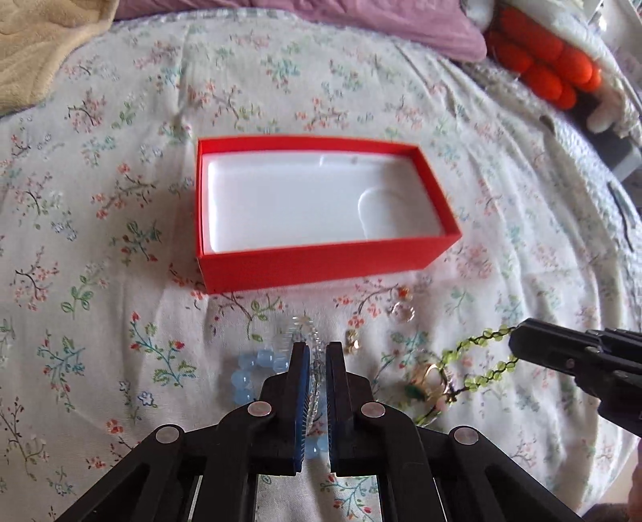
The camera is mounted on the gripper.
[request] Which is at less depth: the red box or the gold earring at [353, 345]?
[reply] red box
